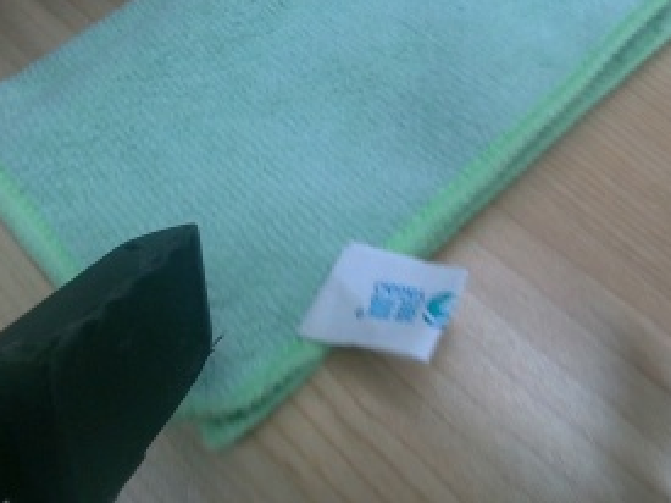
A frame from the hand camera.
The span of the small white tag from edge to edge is 0.019 m.
